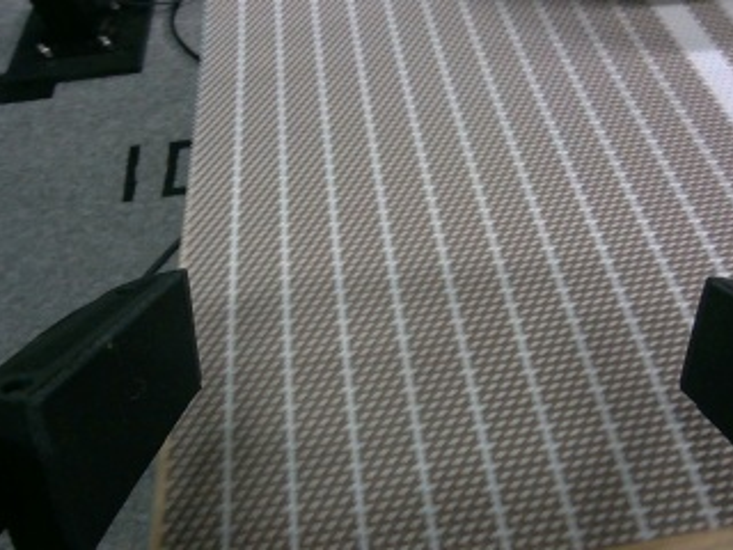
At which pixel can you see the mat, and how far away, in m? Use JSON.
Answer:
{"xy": [459, 264], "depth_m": 0.120}

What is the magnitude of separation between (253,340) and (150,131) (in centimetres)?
74.9

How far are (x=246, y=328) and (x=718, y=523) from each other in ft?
0.34

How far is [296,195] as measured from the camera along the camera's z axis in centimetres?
13.6

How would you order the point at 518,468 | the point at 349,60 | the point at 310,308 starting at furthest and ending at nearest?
the point at 349,60 > the point at 310,308 > the point at 518,468

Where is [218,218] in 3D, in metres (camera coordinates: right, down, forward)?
(-0.039, -0.015, 0.135)

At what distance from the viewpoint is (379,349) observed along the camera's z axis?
11.1 cm

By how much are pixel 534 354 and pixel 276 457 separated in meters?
0.06

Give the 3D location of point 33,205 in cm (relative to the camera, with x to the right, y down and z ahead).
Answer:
(-45.7, -9.6, 70.6)

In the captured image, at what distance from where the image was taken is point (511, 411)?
10.2 cm

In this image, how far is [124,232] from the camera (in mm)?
670

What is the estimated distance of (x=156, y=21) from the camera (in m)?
0.91

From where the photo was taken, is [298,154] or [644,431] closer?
[644,431]

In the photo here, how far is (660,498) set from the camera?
0.09 meters

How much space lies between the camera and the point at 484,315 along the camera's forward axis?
11.3 centimetres

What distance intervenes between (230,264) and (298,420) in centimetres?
4.4

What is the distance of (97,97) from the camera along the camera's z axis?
0.82 m

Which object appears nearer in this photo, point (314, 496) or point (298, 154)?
point (314, 496)
